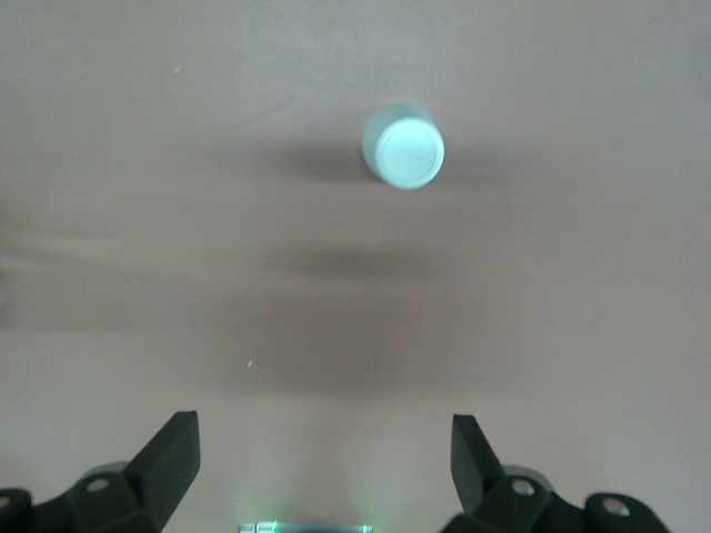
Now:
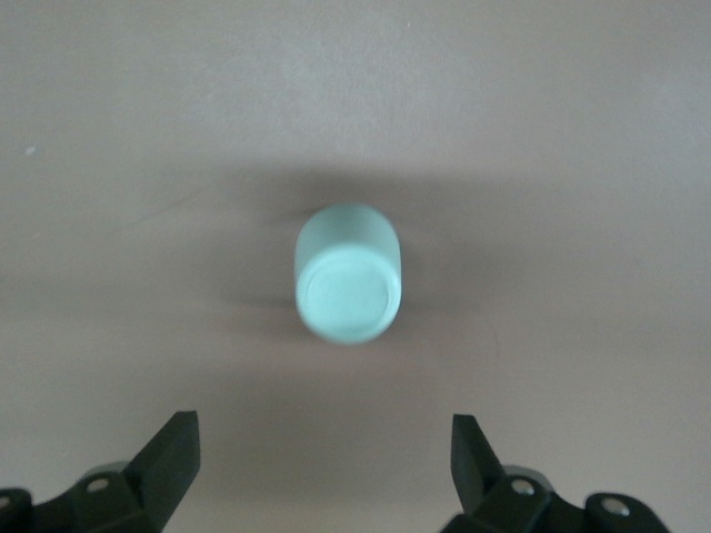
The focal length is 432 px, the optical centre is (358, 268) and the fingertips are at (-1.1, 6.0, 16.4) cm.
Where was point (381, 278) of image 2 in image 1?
[432, 141]
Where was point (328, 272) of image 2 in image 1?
[397, 136]
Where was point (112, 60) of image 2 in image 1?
out of view
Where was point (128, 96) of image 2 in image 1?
[245, 25]
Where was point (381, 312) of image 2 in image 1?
[431, 164]
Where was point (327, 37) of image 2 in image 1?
out of view
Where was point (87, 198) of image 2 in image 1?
[214, 104]
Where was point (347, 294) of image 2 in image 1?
[408, 151]
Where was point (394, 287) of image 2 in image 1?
[440, 147]
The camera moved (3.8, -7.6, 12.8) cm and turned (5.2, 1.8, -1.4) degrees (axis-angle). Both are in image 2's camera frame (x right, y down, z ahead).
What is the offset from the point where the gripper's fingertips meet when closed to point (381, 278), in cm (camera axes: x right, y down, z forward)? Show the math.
Match in image 1: (432, 141)
Lens distortion: small
Without the rotation = (432, 141) rotated by (-5.2, -1.8, 1.4) degrees = (419, 185)
Disparity in y = 185 - 278 = -93 px
Pixels from centre = 185 - 268 = -83 px
Depth = (focal length × move down - pixels from centre × move ahead) / disparity = (432 × (-7.6) - (-83) × 12.8) / (-93) = (-3283.2 - (-1062.4)) / (-93) = -2220.8 / (-93) = 23.9 cm
Right of the camera = (x - centre x) × depth / focal length = (381 - 358) × 23.9 / 432 = 1.3 cm
Down from the camera = (y - centre y) × depth / focal length = (278 - 268) × 23.9 / 432 = 0.6 cm
Offset = (right, down, depth) - fingertips = (1.3, 0.6, 23.9) - (-1.1, 6.0, 16.4) = (2.4, -5.4, 7.5) cm
If I closed now, would that point be between the fingertips? no
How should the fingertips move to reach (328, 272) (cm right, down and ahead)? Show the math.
Match in image 1: (397, 136)
Lens distortion: small
Without the rotation = (397, 136) rotated by (-5.2, -1.8, 1.4) degrees = (385, 179)
Disparity in y = 179 - 272 = -93 px
Pixels from centre = 179 - 268 = -89 px
Depth = (focal length × move down - pixels from centre × move ahead) / disparity = (432 × (-7.6) - (-89) × 12.8) / (-93) = (-3283.2 - (-1139.2)) / (-93) = -2144 / (-93) = 23.1 cm
Right of the camera = (x - centre x) × depth / focal length = (328 - 358) × 23.1 / 432 = -1.6 cm
Down from the camera = (y - centre y) × depth / focal length = (272 - 268) × 23.1 / 432 = 0.2 cm
Offset = (right, down, depth) - fingertips = (-1.6, 0.2, 23.1) - (-1.1, 6.0, 16.4) = (-0.5, -5.8, 6.7) cm
If I closed now, would that point be between the fingertips? no
